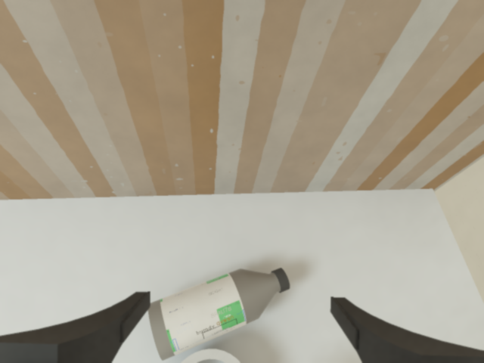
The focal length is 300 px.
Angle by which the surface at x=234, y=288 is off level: 14 degrees
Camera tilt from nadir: 30 degrees
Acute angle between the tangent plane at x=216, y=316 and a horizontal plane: 25 degrees
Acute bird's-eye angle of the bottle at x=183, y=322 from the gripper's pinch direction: 23 degrees
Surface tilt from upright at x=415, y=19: 0 degrees
